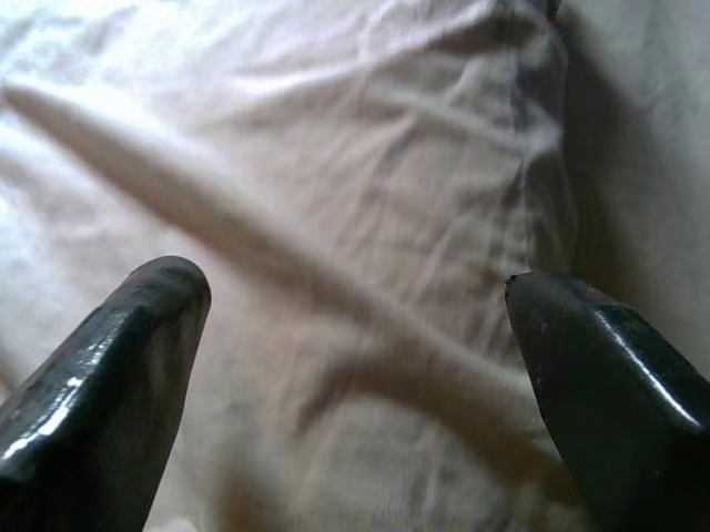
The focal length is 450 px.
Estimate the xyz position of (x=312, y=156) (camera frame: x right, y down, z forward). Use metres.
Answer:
(-0.016, -0.042, 0.171)

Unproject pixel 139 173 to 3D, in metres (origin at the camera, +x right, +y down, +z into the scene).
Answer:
(-0.097, -0.042, 0.199)

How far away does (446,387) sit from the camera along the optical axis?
120 millimetres

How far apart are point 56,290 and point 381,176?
0.449ft

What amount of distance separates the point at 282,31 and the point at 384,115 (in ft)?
0.341

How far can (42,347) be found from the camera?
16.3 centimetres

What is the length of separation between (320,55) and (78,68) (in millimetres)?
178

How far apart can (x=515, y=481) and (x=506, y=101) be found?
14.2 cm

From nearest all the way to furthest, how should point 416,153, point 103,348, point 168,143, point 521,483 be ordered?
point 103,348
point 521,483
point 416,153
point 168,143

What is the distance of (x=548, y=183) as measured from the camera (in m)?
0.171

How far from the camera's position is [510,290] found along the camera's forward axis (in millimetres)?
104

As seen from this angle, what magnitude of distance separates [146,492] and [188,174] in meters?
0.141

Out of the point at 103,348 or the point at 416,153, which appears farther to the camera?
the point at 416,153

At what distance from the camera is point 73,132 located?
234 millimetres

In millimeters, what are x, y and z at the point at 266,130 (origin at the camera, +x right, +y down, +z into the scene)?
(-36, -57, 187)

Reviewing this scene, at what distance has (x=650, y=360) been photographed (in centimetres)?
6.2

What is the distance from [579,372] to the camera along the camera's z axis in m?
0.073

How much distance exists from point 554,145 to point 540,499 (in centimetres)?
13.5

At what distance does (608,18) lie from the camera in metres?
0.351

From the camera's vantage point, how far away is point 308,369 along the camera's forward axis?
0.128m

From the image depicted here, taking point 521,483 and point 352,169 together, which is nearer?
point 521,483

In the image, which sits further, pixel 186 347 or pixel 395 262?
pixel 395 262

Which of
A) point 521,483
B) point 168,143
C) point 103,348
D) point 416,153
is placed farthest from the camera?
point 168,143
